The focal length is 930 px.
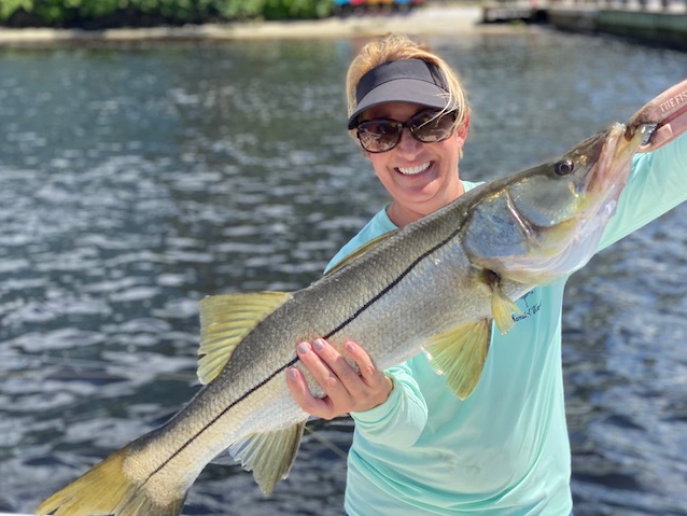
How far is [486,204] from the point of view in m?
2.92

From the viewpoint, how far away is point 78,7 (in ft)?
237

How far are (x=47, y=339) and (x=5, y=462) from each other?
3.07m

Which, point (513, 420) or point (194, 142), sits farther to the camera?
point (194, 142)

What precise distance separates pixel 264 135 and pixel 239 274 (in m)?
14.6

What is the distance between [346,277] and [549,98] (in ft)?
103

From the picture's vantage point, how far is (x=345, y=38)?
6881 centimetres

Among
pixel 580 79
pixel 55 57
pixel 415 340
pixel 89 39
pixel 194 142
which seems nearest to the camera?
pixel 415 340

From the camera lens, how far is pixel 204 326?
3182 mm

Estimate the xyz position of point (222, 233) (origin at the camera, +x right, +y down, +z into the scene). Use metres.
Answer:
(-2.13, -0.44, 16.36)

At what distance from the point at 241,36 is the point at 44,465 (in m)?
66.1

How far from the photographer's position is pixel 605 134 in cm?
279

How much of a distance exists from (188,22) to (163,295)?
65.5 m

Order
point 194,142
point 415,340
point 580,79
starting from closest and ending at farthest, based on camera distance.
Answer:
point 415,340 → point 194,142 → point 580,79

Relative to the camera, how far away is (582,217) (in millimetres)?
2880

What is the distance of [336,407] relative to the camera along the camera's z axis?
291 cm

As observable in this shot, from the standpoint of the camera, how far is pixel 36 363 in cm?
1051

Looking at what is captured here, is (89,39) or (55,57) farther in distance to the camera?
(89,39)

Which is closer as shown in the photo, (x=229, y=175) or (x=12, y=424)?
(x=12, y=424)

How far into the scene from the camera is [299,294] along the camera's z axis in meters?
3.01

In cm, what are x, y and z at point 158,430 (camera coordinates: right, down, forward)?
(-63, 58, 315)

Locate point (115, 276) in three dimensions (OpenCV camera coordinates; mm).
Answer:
(-3390, 273, 13862)

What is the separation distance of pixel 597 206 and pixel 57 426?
7.31m
